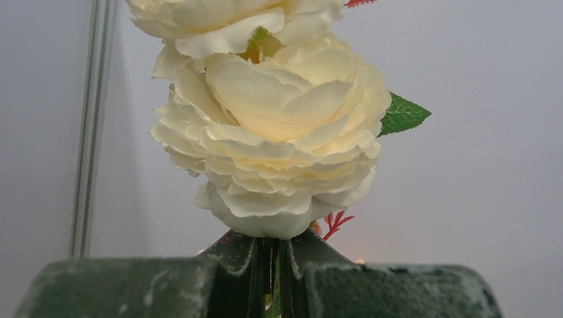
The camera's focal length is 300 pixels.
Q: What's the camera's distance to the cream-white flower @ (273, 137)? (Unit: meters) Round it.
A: about 0.08 meters
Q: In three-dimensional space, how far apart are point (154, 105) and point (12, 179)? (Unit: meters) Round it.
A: about 0.30 meters
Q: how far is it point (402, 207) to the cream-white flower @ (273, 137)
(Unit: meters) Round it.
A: about 0.39 meters
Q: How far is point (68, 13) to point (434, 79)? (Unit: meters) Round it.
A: about 0.70 meters
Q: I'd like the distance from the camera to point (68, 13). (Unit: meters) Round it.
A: about 0.60 meters
